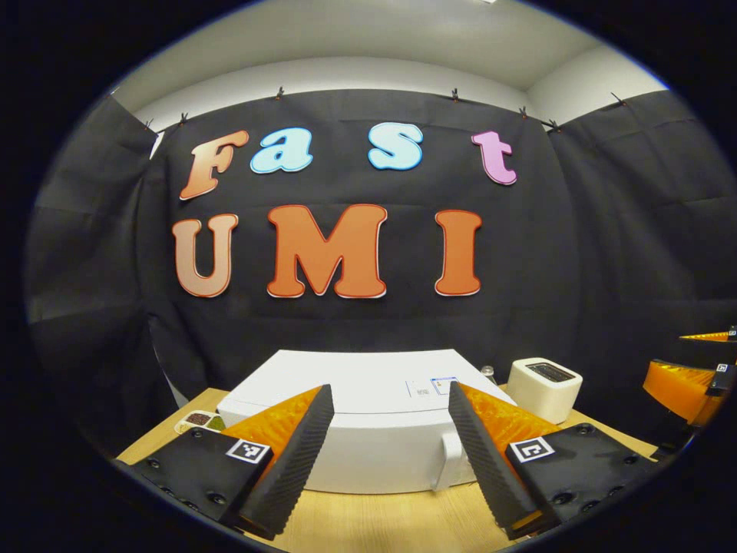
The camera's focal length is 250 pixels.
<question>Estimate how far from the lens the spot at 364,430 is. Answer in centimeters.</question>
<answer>24.6 cm</answer>
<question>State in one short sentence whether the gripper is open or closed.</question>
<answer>The gripper is open.</answer>
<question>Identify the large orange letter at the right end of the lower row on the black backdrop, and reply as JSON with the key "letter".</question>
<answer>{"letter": "I"}</answer>
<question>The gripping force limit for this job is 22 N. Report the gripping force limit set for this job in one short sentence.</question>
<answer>The gripping force limit is 22 N.</answer>
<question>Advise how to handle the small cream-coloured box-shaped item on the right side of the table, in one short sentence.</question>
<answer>Grip it gently by its opposite sides and keep it upright while lifting.</answer>
